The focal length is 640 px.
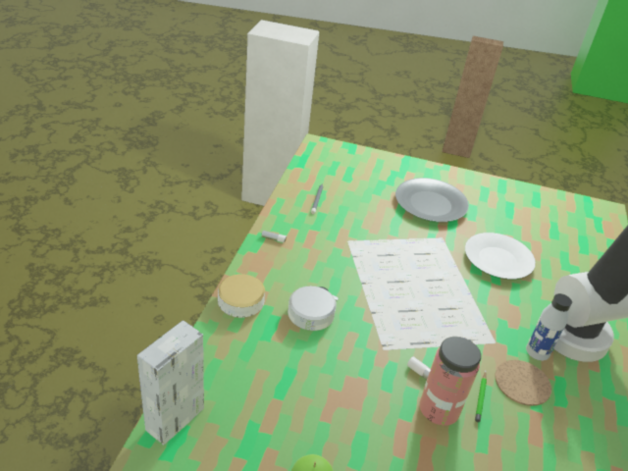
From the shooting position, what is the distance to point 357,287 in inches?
48.76

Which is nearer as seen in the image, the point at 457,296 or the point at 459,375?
the point at 459,375

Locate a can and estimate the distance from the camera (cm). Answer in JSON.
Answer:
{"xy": [311, 308], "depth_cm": 113.4}

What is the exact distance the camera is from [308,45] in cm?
225.6

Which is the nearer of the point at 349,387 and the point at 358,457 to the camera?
the point at 358,457

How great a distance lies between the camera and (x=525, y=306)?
4.090 ft

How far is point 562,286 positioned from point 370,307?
339mm

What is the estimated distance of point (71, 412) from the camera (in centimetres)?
186.1

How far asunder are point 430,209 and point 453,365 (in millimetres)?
590

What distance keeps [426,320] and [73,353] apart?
4.298ft

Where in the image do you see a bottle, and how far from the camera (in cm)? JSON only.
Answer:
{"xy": [549, 328], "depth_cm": 109.5}

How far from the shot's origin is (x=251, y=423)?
0.979 m

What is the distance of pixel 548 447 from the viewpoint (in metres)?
1.003

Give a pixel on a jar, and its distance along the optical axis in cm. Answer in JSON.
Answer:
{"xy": [449, 380], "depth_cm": 94.2}

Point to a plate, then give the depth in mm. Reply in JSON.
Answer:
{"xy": [432, 199], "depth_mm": 1490}

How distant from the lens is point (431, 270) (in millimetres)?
1301

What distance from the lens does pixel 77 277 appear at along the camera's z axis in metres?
2.295

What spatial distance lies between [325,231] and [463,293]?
31.4cm

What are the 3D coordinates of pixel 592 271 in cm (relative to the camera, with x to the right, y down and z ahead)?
(46.5, 6.0, 108.5)

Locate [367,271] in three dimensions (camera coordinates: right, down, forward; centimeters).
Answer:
(10.7, 7.1, 127.9)

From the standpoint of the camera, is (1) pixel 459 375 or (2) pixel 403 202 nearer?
(1) pixel 459 375
